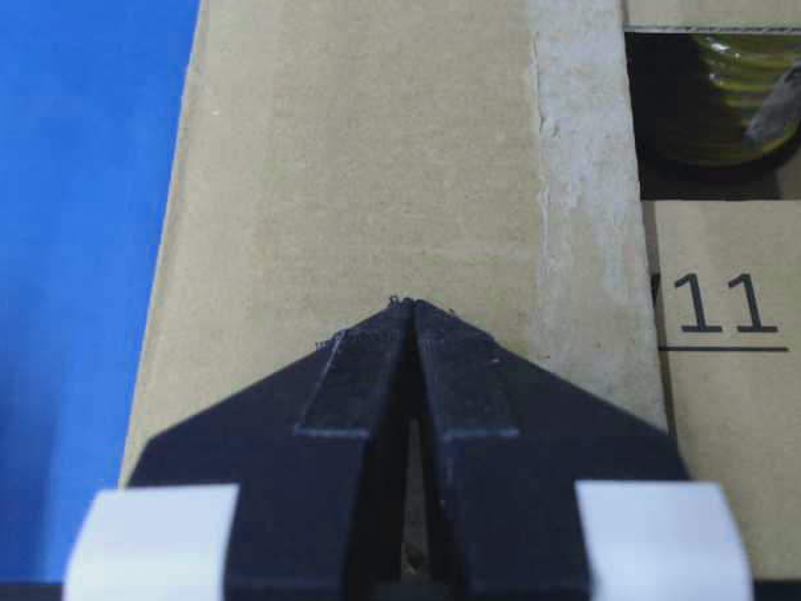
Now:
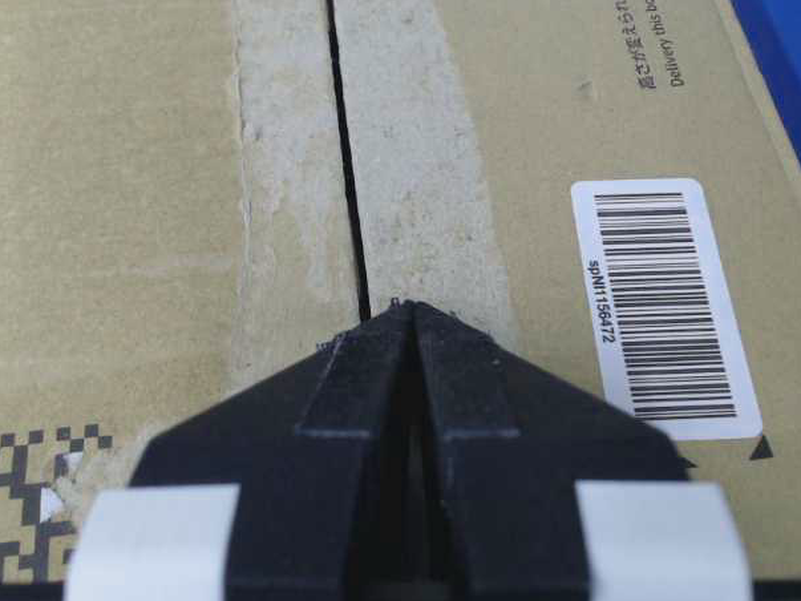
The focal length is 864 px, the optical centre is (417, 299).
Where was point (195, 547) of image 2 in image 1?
on the gripper
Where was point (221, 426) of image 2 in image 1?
on the gripper
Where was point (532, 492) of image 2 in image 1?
on the gripper
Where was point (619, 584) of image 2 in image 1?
on the gripper
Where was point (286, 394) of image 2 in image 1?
on the gripper
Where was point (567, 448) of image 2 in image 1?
on the gripper
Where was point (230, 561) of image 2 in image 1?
on the gripper
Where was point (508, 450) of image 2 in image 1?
on the gripper
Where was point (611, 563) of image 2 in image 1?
on the gripper
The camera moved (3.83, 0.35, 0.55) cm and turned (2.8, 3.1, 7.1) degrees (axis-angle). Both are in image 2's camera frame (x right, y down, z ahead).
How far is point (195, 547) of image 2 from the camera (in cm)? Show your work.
Match in image 1: it moves with the camera, so can't triangulate
Depth by eye ≈ 7.8 cm
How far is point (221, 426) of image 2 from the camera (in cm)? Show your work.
Match in image 1: it moves with the camera, so can't triangulate
Depth by eye ≈ 10.0 cm
